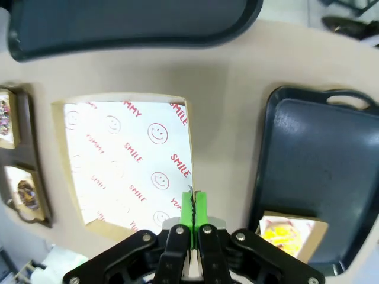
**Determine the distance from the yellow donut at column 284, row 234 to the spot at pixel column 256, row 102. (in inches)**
9.1 in

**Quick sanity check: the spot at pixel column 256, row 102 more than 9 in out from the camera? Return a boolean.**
true

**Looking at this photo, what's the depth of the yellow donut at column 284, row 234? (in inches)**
13.1 in

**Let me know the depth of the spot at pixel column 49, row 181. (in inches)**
17.8 in

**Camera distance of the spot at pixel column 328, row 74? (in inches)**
10.9 in

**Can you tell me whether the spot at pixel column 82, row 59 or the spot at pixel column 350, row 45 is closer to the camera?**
the spot at pixel column 350, row 45

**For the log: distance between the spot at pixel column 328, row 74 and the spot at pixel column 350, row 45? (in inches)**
2.8 in

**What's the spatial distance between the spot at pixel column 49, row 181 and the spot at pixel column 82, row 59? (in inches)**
12.3 in

